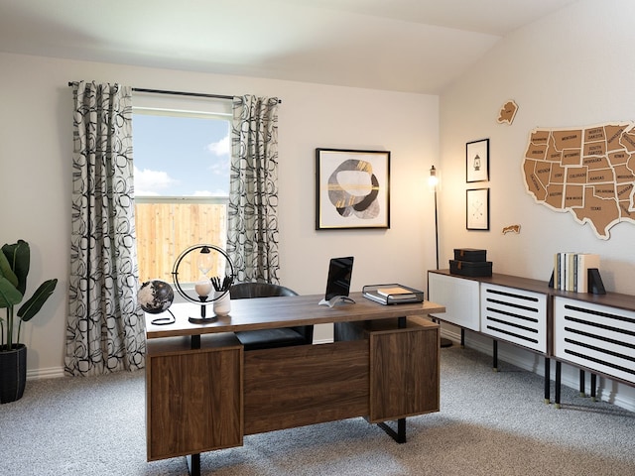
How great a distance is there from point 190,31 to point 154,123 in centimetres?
89

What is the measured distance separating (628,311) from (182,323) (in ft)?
8.15

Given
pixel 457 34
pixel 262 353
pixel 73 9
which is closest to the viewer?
pixel 262 353

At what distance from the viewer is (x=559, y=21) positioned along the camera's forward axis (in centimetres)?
363

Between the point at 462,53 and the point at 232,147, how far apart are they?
2.28m

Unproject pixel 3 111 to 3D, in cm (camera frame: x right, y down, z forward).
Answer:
(-244, -98, 366)

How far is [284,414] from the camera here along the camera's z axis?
2500mm

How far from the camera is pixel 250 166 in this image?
4191mm

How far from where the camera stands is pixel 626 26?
10.3 ft

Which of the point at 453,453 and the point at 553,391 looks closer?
the point at 453,453

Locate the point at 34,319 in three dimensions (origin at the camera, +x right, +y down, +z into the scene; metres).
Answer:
(-2.28, 0.66, 3.79)

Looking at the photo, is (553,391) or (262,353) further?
(553,391)

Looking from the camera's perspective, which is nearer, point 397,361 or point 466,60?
point 397,361

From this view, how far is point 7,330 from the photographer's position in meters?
3.63

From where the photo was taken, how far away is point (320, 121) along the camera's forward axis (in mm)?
4551

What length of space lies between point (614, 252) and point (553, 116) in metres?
1.17

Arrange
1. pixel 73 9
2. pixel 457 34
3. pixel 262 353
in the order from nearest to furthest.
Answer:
pixel 262 353 < pixel 73 9 < pixel 457 34

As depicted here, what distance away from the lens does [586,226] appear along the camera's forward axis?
11.3 ft

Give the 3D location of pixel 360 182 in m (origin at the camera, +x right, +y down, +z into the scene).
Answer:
(0.43, -0.55, 4.69)

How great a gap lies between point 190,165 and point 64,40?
4.35ft

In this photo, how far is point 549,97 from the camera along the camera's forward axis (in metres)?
3.74

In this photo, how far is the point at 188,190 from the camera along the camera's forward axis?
13.9 feet

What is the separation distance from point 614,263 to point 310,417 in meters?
2.36
